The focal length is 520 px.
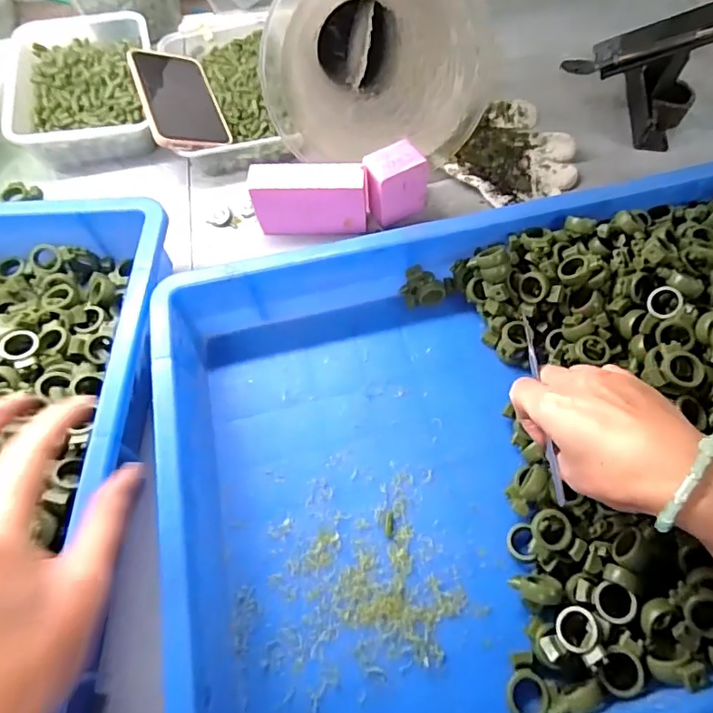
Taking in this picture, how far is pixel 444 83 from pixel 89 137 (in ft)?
1.242

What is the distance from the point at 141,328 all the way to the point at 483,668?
343mm

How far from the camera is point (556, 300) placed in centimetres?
42.4

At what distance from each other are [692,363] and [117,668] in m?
0.458

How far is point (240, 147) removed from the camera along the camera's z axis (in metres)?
0.552

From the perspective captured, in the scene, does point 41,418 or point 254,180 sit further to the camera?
point 254,180

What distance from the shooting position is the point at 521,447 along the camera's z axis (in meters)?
0.411

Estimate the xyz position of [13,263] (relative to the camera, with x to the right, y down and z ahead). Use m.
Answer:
(-0.318, -0.088, 0.507)

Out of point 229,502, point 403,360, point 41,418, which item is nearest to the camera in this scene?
point 41,418

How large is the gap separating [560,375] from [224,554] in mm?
275

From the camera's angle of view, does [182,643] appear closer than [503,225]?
Yes

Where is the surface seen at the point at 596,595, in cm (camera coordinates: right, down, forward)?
(16.0, 15.8, 34.9)

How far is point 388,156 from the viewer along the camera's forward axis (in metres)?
0.487

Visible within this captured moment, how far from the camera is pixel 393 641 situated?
0.371 m

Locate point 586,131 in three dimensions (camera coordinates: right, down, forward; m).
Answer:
(0.288, -0.282, 0.613)

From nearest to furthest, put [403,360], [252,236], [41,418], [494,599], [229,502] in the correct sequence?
[41,418] < [494,599] < [229,502] < [403,360] < [252,236]

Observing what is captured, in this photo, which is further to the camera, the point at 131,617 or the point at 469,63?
the point at 469,63

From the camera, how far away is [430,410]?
44.0 centimetres

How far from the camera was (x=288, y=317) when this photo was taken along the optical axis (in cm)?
49.0

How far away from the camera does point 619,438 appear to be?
27.7cm

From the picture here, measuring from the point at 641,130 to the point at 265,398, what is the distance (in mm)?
503

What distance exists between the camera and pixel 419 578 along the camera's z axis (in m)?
0.387

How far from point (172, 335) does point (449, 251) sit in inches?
9.47
